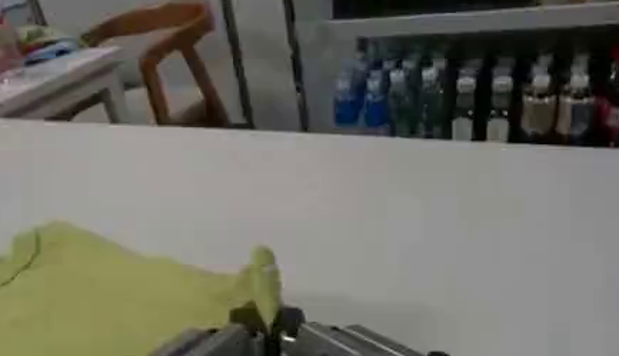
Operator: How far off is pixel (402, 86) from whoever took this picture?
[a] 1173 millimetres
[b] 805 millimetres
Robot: [a] 1173 millimetres
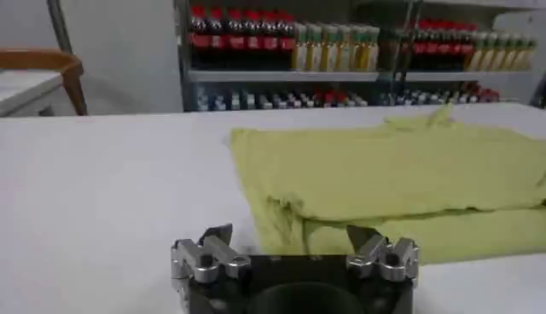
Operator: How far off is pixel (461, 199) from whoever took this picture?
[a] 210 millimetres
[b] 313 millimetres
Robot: [b] 313 millimetres
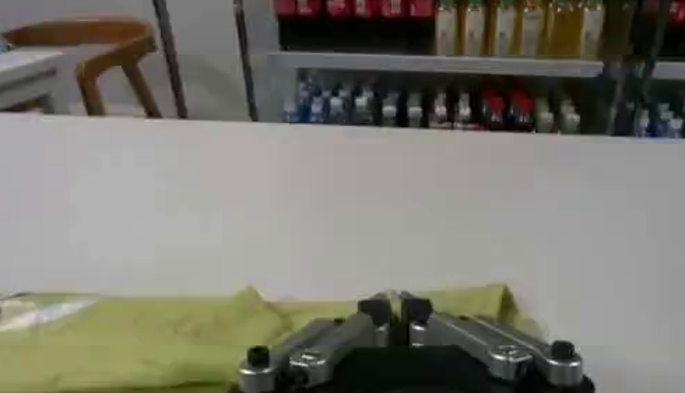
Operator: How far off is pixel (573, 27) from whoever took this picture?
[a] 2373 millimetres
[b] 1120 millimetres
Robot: [b] 1120 millimetres
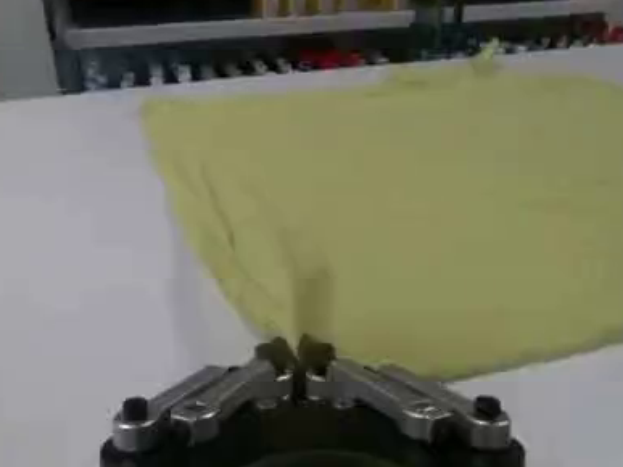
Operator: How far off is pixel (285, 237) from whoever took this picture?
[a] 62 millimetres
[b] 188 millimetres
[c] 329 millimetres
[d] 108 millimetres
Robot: [c] 329 millimetres
